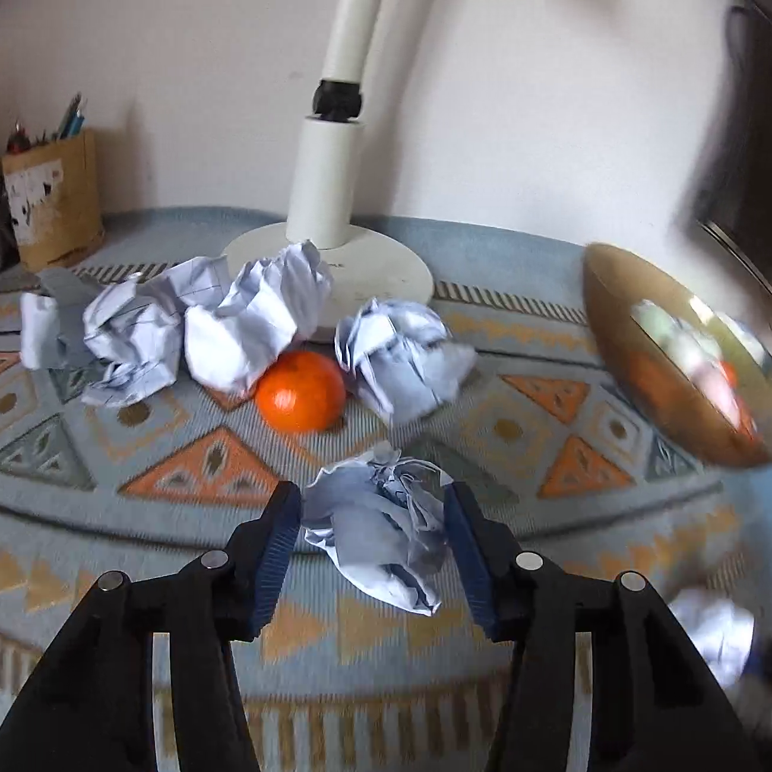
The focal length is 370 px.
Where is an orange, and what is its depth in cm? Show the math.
Position in the image: (302, 395)
Edges: (256, 392), (345, 392)
Size in pixels = 345 - 256 = 89 px
Real size: about 3.9 cm
Distance from the camera = focal length * real size / size in pixels = 370 * 3.9 / 89 = 16.2 cm
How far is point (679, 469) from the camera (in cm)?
20.3
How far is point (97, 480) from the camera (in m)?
0.129
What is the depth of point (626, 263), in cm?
30.0
